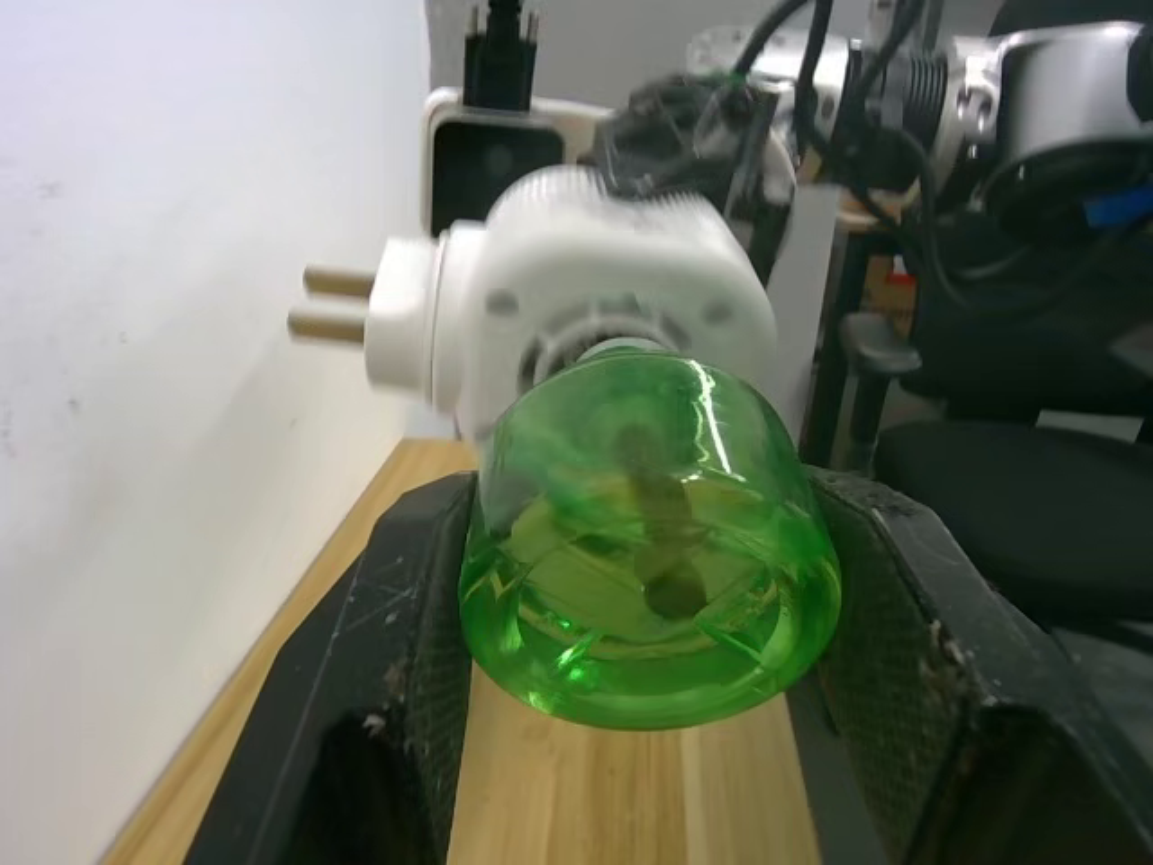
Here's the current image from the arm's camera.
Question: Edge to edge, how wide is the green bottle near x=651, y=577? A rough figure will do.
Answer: about 4 cm

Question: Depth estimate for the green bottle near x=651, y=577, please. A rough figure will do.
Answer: about 8 cm

